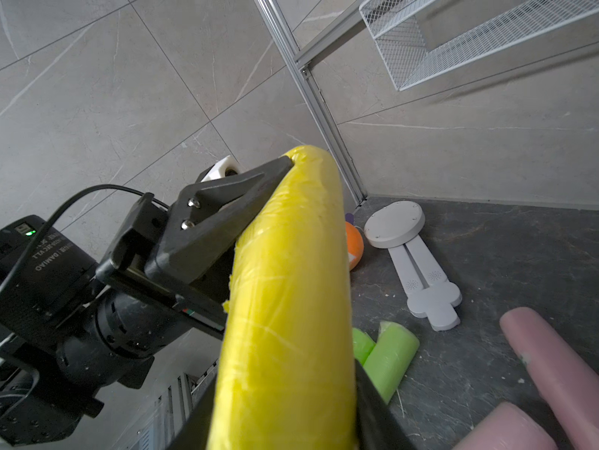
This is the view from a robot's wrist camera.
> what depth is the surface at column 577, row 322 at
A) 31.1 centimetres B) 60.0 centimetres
A) 31.1 centimetres
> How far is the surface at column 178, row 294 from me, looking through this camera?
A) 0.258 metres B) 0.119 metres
B) 0.119 metres
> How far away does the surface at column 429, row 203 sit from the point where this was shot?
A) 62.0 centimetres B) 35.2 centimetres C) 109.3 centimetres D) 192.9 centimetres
A) 62.0 centimetres
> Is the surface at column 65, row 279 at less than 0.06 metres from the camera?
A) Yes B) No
B) No
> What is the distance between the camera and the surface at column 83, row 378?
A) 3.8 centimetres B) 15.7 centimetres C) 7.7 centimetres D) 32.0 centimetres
B) 15.7 centimetres
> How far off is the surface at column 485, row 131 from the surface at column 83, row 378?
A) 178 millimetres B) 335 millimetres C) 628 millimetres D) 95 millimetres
C) 628 millimetres
